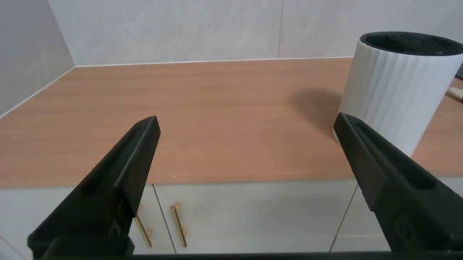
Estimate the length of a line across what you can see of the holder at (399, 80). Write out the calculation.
Physical size ≈ 15.2 cm
Endpoints: (354, 56), (439, 102)
Apparent size = √((439 - 354)² + (102 - 56)²) = 97 px
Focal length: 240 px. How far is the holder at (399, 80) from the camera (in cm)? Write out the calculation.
Depth = focal length · physical size / apparent size = 240 · 15.2 / 97 = 37.6 cm
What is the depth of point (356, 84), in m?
0.42
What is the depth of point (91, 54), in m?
0.88
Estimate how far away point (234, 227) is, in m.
0.54
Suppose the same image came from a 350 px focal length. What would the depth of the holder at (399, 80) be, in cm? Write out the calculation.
Depth = focal length · physical size / apparent size = 350 · 15.2 / 97 = 54.8 cm
